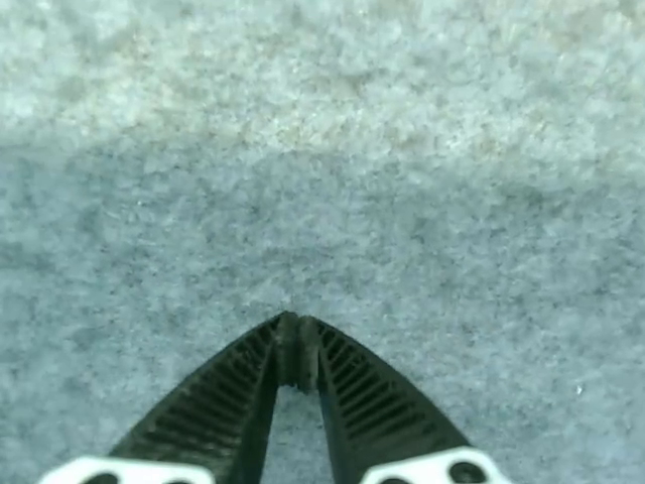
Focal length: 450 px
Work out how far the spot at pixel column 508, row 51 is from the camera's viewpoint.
From the viewpoint of this photo, the spot at pixel column 508, row 51 is 0.113 meters away.
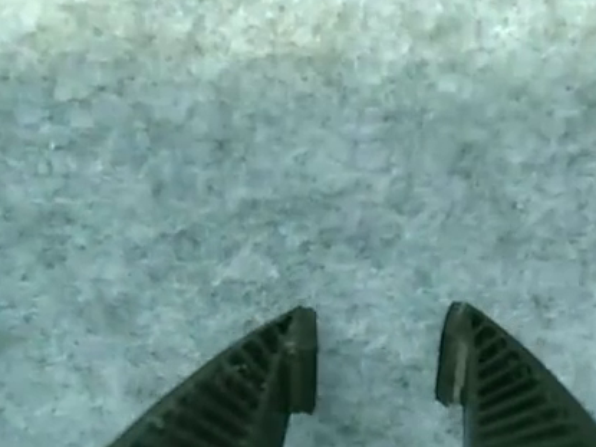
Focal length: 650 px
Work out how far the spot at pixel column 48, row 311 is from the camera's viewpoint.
From the viewpoint of this photo, the spot at pixel column 48, row 311 is 0.129 meters away.
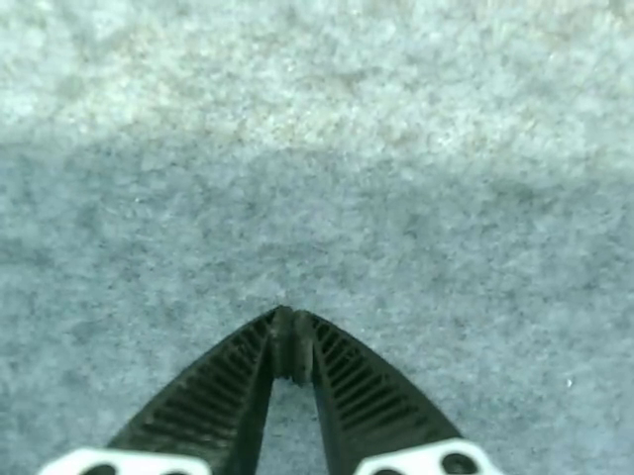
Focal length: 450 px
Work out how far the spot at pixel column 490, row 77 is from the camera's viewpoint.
From the viewpoint of this photo, the spot at pixel column 490, row 77 is 0.114 meters away.
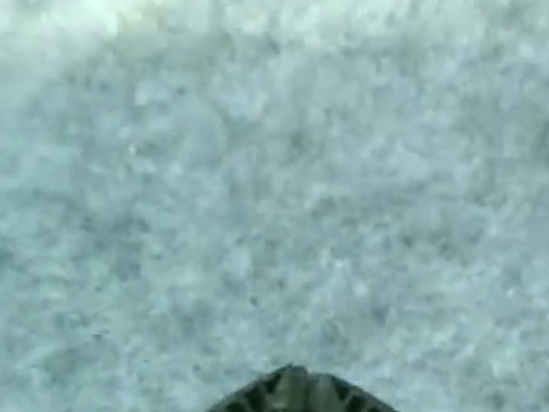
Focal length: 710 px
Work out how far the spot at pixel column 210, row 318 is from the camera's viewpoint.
From the viewpoint of this photo, the spot at pixel column 210, row 318 is 0.126 meters away.
